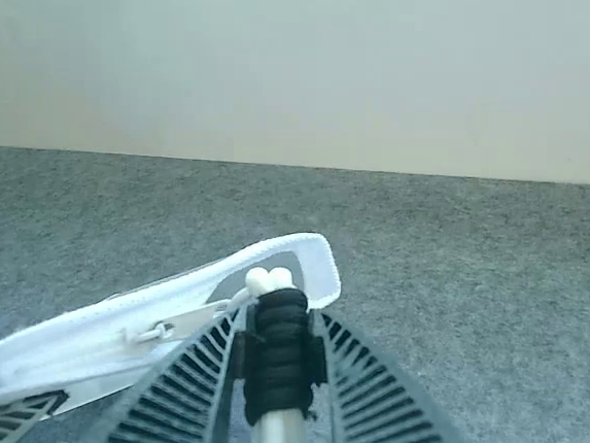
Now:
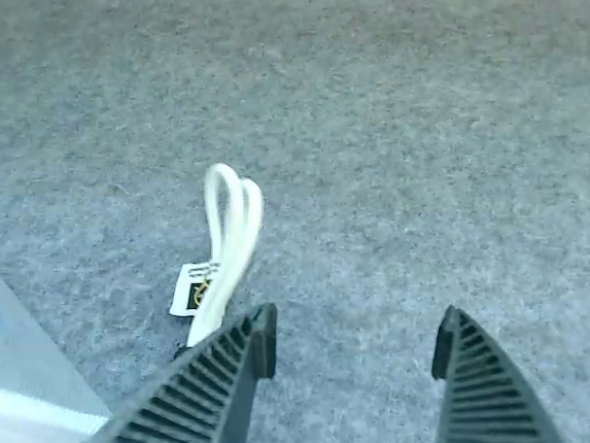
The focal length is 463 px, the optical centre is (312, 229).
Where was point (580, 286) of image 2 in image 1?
[574, 435]
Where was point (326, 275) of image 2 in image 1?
hidden
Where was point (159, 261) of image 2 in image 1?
hidden
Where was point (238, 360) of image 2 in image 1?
on the gripper
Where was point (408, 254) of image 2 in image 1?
hidden
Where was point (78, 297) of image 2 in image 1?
hidden
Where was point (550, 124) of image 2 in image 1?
[542, 291]
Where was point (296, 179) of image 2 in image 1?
hidden
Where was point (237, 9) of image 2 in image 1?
[284, 184]
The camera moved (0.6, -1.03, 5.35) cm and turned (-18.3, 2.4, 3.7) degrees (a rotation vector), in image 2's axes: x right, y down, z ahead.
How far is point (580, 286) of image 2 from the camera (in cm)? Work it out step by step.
Same point in image 1: (574, 435)
Lens distortion: small
With the camera's turn undone = (574, 435) rotated by (18.3, -2.4, -3.7) degrees = (537, 258)
Disparity in x = 537 − 580 = -43 px
Pixels from centre = 537 − 312 = 225 px
Depth = (focal length × move right − pixels from centre × move ahead) / disparity = (463 × 0.6 − 225 × 5.35) / (-43) = (277.8 − 1203.75) / (-43) = -925.95 / (-43) = 21.5 cm
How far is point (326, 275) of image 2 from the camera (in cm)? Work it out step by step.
Same point in image 1: hidden, so can't triangulate
Depth by eye ≈ 23.2 cm
